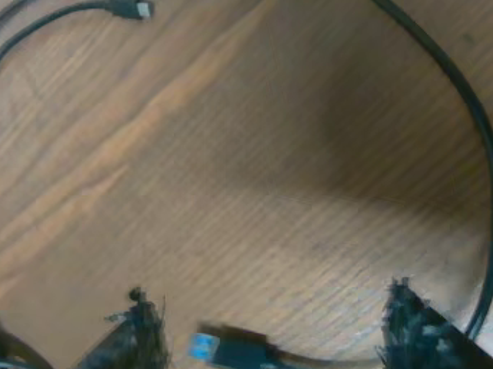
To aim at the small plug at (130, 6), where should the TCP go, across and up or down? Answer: 3.1 inches left, 1.9 inches up
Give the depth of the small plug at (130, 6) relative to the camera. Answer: approx. 10.9 inches
